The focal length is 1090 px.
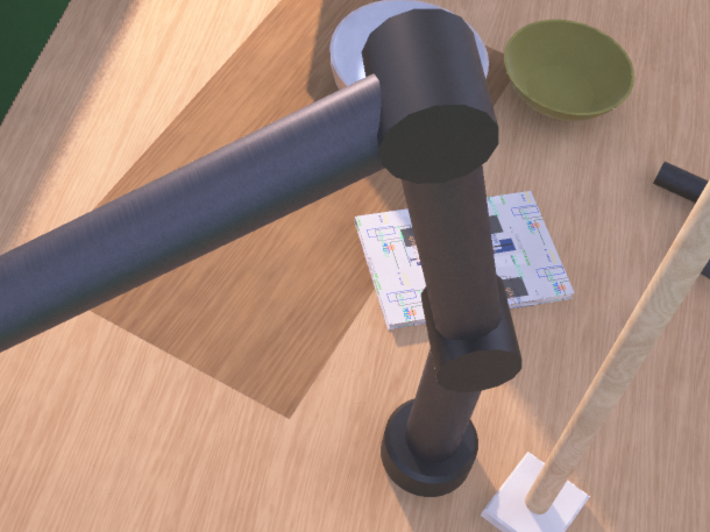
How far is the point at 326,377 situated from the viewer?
0.92 m

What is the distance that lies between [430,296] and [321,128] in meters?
0.19

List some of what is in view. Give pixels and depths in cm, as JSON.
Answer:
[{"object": "bowl", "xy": [568, 69], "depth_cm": 115.4}]

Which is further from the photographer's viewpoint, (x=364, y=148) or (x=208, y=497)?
(x=208, y=497)

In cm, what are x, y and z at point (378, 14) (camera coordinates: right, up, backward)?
(2.4, 25.5, -110.1)

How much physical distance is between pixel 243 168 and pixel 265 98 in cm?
59.5

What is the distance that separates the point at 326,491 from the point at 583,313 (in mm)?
293

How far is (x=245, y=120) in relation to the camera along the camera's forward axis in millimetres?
1076

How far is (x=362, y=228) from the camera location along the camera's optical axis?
100.3cm

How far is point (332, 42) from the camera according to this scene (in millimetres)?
1053

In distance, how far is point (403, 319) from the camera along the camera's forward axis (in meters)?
0.95

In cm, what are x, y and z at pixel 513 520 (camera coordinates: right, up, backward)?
(12.4, -19.9, -85.0)

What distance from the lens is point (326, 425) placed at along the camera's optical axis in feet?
2.94

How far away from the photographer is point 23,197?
3.272ft

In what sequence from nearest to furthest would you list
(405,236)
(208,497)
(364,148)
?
(364,148) → (208,497) → (405,236)

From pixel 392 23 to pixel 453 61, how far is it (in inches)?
1.52

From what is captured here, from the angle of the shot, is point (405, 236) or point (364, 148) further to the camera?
point (405, 236)

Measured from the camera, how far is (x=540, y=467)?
0.88 meters
